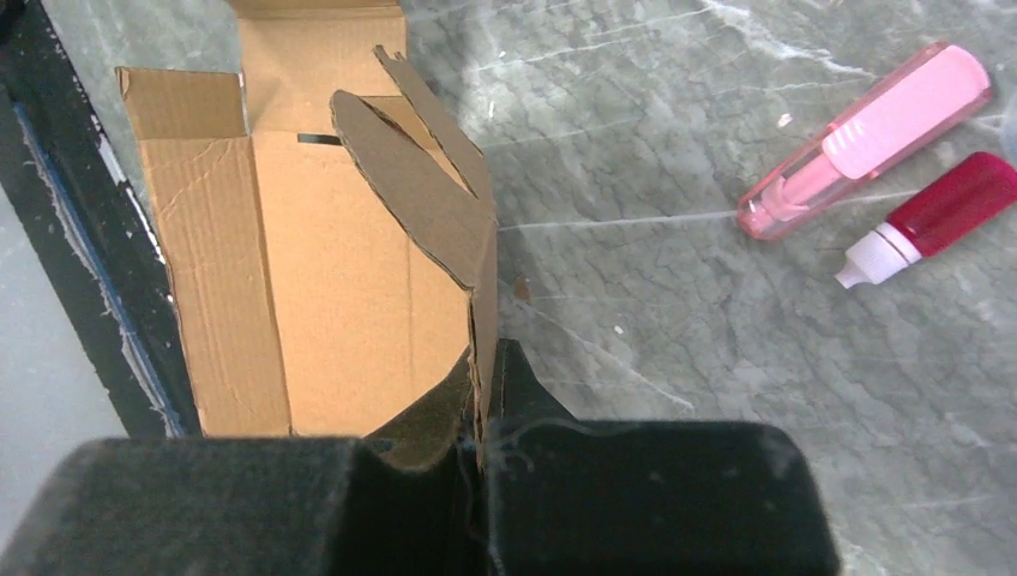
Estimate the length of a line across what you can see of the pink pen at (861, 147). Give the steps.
Physical span ≈ 2.4 cm
Edge pixels: (840, 116), (880, 173)
Apparent span = sqrt((880 - 840)^2 + (173 - 116)^2) = 70 px
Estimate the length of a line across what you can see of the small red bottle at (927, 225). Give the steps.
Physical span ≈ 2.0 cm
Edge pixels: (910, 199), (942, 248)
Apparent span = sqrt((942 - 910)^2 + (248 - 199)^2) = 59 px
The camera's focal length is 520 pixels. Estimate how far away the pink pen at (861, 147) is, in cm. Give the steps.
Distance = focal length * physical span / apparent span = 520 * 2.4 / 70 = 17.8 cm
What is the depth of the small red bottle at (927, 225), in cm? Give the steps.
Distance = focal length * physical span / apparent span = 520 * 2.0 / 59 = 17.6 cm
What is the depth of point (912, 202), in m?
0.18
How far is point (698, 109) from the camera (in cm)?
20.9
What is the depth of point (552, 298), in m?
0.25
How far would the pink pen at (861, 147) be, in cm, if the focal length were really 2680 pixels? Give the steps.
Distance = focal length * physical span / apparent span = 2680 * 2.4 / 70 = 91.9 cm
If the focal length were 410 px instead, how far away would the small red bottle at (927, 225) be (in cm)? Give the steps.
Distance = focal length * physical span / apparent span = 410 * 2.0 / 59 = 13.9 cm
